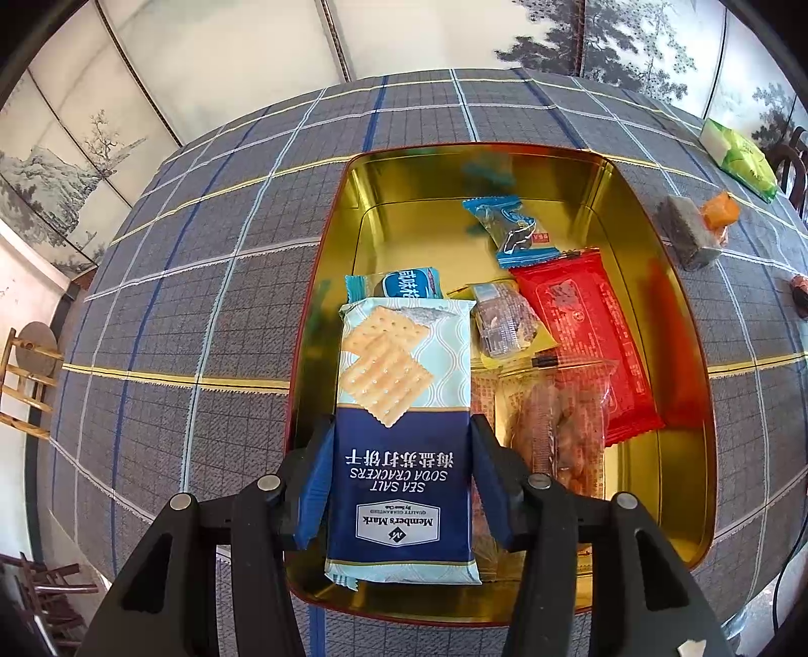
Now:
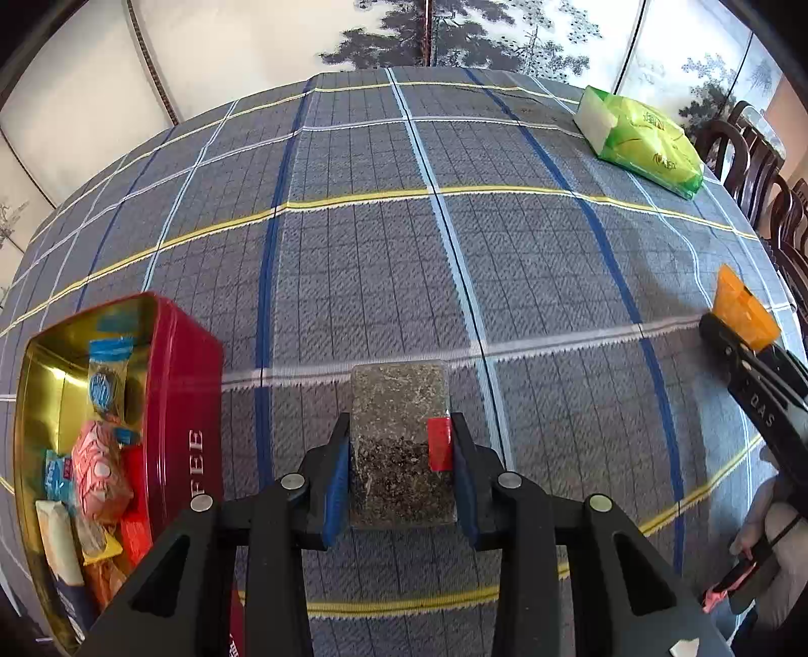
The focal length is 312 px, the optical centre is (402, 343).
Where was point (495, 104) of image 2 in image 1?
[655, 122]
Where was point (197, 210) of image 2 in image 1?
[504, 131]
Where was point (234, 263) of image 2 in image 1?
hidden
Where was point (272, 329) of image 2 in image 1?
hidden
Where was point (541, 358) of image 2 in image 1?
[730, 256]
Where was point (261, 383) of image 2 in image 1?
hidden
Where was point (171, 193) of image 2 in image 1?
[453, 114]
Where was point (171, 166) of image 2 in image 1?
[426, 98]
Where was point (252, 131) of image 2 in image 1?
[503, 94]
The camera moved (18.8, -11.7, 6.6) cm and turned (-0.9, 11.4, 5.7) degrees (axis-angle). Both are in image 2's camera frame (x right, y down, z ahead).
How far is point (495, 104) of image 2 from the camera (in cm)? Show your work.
Match in image 1: (655, 122)
Lens distortion: too large to triangulate
Depth ≈ 24.2 cm
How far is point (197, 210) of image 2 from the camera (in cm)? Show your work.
Match in image 1: (504, 131)
Lens distortion: too large to triangulate
Depth ≈ 18.6 cm
